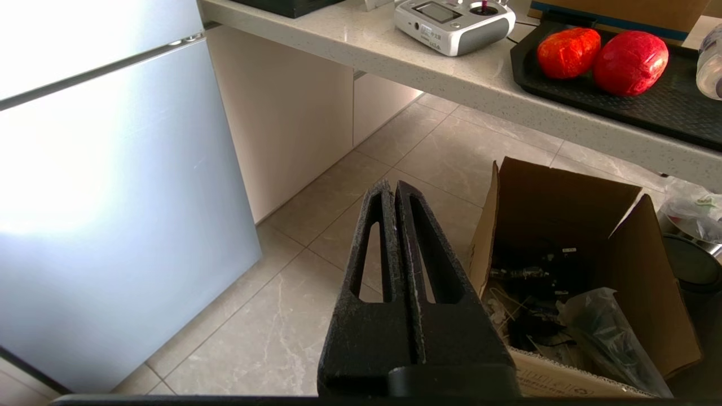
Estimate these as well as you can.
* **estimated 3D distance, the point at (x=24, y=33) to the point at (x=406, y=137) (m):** 1.567
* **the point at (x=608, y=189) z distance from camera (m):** 1.066
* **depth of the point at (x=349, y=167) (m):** 1.738
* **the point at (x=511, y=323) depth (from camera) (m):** 1.175
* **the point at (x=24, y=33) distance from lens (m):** 0.565
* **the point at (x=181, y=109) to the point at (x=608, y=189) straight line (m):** 1.176
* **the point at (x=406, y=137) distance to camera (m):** 1.928
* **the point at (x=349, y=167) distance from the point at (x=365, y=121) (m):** 0.224
